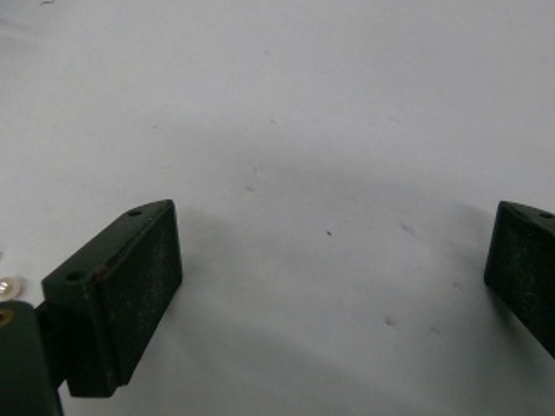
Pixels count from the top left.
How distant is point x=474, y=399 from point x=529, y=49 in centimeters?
Around 13.0 cm, point to point.
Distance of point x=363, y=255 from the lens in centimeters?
It's about 10.4 cm away.
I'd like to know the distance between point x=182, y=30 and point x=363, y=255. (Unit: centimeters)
Estimated: 11.1 cm.
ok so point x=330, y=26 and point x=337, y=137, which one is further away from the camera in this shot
Point x=330, y=26 sits farther back.
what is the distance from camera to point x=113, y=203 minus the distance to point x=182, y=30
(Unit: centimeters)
Approximately -3.3 cm.
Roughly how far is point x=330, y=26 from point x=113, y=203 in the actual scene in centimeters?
My estimate is 10.3 cm.
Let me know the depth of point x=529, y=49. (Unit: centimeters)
About 13.9 cm from the camera.
